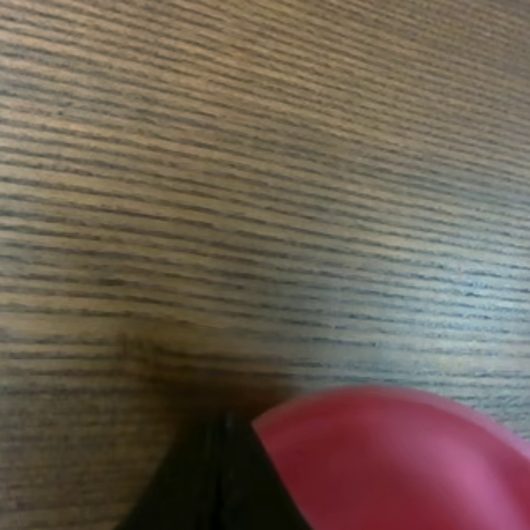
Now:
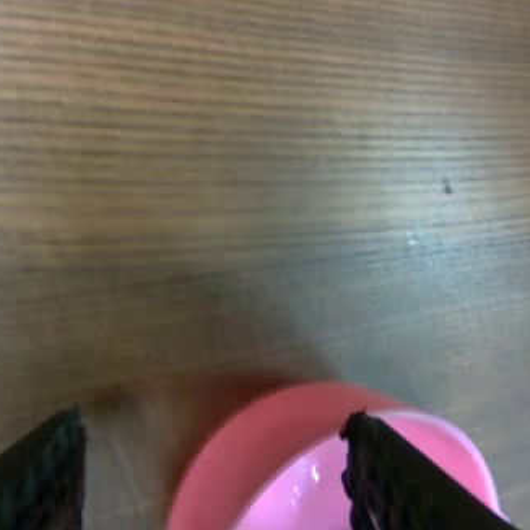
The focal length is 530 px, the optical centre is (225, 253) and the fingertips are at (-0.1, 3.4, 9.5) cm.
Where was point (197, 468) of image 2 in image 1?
out of view
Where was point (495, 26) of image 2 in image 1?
out of view
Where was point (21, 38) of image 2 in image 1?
[191, 164]
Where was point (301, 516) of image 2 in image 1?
out of view
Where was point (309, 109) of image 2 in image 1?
[427, 254]
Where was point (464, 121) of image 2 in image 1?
out of view
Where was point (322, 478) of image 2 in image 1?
out of view
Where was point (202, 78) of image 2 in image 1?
[337, 216]
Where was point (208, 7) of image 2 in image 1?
[351, 152]
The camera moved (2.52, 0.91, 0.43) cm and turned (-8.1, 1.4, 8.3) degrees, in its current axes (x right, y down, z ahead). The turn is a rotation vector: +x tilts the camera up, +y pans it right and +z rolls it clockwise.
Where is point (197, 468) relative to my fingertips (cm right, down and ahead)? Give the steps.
Same point in image 1: out of view, so can't triangulate
Depth ~ 11.9 cm
Right of the camera = (x - centre x) * depth / focal length = (197 - 225) * 11.9 / 530 = -0.6 cm
Down from the camera = (y - centre y) * depth / focal length = (468 - 253) * 11.9 / 530 = 4.8 cm
From the fingertips = (right, down, depth) - fingertips = (-0.6, 4.8, 11.9) - (-0.1, 3.4, 9.5) = (-0.5, 1.4, 2.4) cm
Between the fingers? no
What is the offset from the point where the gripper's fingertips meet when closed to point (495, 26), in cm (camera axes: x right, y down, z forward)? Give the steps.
Same point in image 1: out of view, so can't triangulate
Depth ~ 14.6 cm
Right of the camera = (x - centre x) * depth / focal length = (495 - 225) * 14.6 / 530 = 7.4 cm
Down from the camera = (y - centre y) * depth / focal length = (26 - 253) * 14.6 / 530 = -6.3 cm
From the fingertips = (right, down, depth) - fingertips = (7.4, -6.3, 14.6) - (-0.1, 3.4, 9.5) = (7.5, -9.7, 5.1) cm
Between the fingers? no
